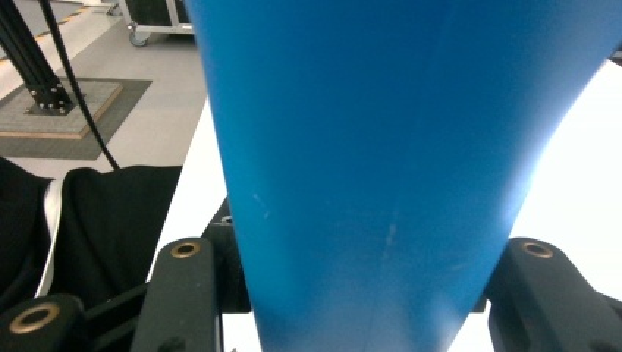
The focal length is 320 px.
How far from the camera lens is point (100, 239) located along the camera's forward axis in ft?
1.02

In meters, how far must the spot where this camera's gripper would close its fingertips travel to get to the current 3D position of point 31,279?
0.29

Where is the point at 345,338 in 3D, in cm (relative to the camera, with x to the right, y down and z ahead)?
(0.8, 3.6, 7.1)

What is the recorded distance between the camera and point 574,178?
0.27 meters

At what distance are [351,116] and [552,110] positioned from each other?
0.090ft

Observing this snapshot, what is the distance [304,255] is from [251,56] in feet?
0.12

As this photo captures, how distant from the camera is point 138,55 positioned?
1.80 m

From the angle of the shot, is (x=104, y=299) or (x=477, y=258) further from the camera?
(x=104, y=299)

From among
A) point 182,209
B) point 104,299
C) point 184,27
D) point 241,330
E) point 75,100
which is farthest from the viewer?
point 184,27

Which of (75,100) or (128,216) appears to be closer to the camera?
(128,216)

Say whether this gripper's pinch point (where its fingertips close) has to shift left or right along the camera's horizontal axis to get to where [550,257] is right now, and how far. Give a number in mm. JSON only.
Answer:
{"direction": "right", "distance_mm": 46}

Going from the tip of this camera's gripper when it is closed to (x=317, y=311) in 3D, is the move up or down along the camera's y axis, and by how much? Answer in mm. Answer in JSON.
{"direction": "down", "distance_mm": 23}

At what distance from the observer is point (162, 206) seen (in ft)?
1.14

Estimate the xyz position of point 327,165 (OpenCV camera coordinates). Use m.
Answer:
(0.003, -0.002, 0.047)

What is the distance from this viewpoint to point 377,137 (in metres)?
0.04

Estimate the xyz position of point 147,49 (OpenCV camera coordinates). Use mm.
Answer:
(-959, -745, 1864)

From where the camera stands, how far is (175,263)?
0.233ft

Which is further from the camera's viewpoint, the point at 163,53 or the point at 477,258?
the point at 163,53

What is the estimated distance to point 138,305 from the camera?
71 mm

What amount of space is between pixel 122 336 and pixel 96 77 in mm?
1956

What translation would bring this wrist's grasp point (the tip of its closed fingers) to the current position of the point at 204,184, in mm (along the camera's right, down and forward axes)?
(-91, 0, 137)

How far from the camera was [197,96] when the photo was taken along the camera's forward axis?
153.4 cm

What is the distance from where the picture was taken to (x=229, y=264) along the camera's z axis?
82mm

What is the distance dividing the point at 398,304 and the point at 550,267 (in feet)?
0.11

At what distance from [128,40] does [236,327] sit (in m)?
2.27

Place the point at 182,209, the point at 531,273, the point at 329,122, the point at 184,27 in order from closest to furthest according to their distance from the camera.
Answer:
1. the point at 329,122
2. the point at 531,273
3. the point at 182,209
4. the point at 184,27

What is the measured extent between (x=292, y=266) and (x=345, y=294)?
0.041 feet
